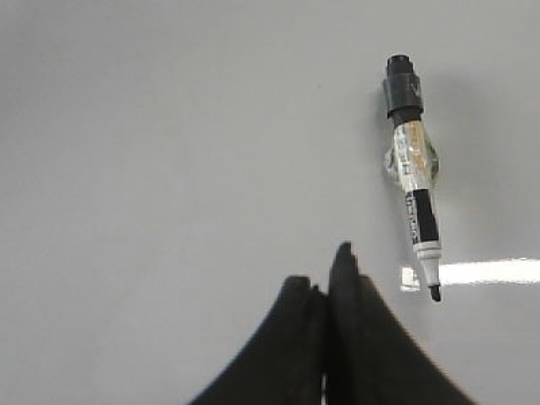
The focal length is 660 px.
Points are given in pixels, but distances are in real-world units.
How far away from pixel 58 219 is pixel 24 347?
7.1cm

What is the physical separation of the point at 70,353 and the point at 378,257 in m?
0.173

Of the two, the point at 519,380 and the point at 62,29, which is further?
the point at 62,29

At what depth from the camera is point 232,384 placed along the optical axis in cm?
8.4

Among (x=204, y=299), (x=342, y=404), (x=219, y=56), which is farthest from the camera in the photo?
(x=219, y=56)

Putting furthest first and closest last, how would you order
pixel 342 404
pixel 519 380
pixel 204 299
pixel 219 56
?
pixel 219 56 → pixel 204 299 → pixel 519 380 → pixel 342 404

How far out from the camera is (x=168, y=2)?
0.414m

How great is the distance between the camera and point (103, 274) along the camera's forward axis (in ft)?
1.247

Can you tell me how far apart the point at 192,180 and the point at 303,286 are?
0.882 ft

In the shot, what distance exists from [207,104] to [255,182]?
0.187ft

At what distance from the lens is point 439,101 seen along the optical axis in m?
0.374

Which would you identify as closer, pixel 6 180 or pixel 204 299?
pixel 204 299

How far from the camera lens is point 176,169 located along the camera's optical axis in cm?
38.8

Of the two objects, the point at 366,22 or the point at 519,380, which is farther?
the point at 366,22

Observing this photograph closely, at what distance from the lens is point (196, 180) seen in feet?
1.262

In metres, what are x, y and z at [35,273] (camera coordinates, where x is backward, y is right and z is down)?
(-0.385, -0.129, 0.039)

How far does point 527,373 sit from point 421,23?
0.206m

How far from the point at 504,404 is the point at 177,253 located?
191 mm

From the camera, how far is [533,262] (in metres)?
0.347

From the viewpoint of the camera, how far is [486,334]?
0.344 metres

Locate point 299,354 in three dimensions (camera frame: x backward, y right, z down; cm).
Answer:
(-9.3, 0.4, 2.1)

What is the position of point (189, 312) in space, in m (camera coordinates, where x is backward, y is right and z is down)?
(-0.369, -0.043, 0.059)

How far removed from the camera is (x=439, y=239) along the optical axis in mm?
336
